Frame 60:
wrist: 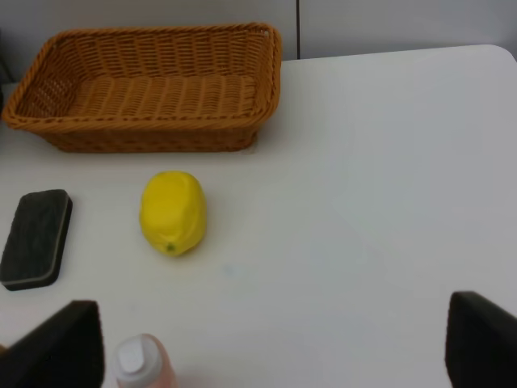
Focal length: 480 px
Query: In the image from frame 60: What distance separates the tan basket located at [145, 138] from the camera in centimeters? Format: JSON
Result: {"result_cm": 51.6}
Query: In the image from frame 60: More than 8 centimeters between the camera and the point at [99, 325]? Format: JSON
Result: {"result": true}
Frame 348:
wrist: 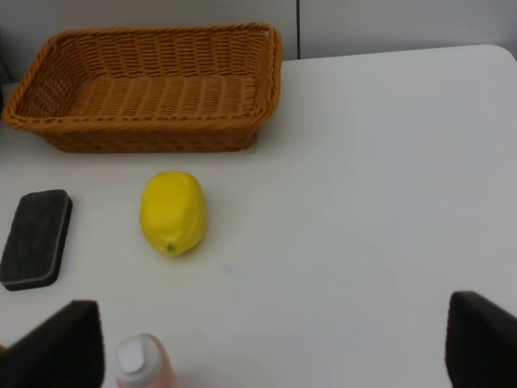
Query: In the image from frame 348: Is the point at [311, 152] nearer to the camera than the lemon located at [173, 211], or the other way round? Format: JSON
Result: {"result": "lemon located at [173, 211]"}
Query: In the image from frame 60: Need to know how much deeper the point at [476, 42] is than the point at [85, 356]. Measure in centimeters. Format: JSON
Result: {"result_cm": 54.8}
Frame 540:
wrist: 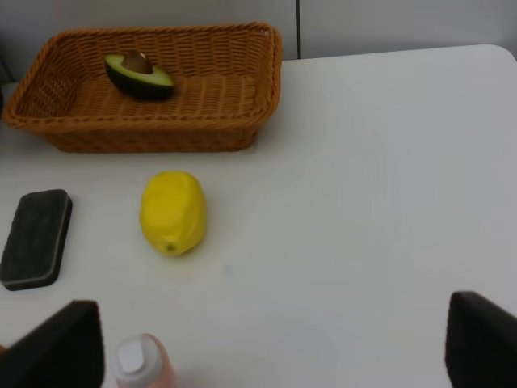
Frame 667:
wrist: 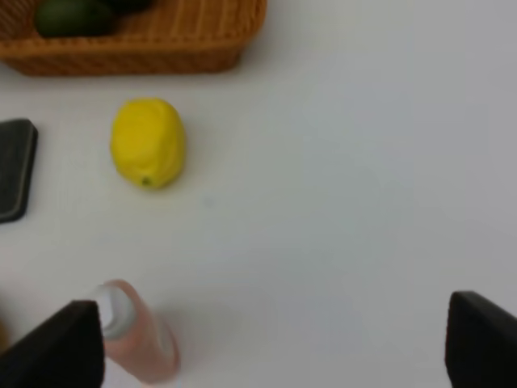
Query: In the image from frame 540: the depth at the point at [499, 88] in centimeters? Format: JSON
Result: {"result_cm": 57.3}
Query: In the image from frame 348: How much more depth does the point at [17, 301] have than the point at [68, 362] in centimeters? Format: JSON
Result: {"result_cm": 33.2}
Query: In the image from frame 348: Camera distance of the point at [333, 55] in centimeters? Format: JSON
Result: {"result_cm": 68.0}
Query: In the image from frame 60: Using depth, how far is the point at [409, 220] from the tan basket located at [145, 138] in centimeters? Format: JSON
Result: {"result_cm": 27.9}
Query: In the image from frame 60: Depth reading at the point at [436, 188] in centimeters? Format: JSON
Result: {"result_cm": 48.3}
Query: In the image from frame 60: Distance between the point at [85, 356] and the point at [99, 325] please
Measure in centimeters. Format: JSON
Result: {"result_cm": 1.1}
